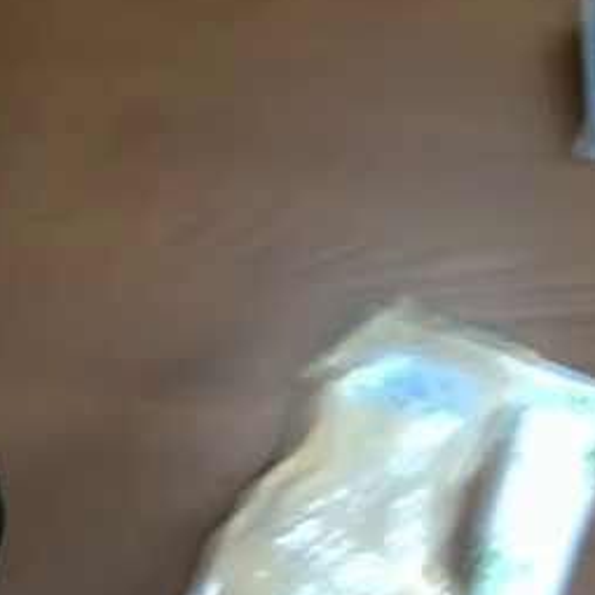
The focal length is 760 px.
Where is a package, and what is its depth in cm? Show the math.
Location: (460, 439)
Edges: (283, 457), (567, 573)
Size in pixels = √((567 - 283)² + (573 - 457)²) = 307 px
Actual size ≈ 19.5 cm
Distance from the camera = focal length × actual size / size in pixels = 760 × 19.5 / 307 = 48.3 cm
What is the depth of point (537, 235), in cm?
58.4
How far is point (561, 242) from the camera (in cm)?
58.6
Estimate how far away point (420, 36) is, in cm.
62.3
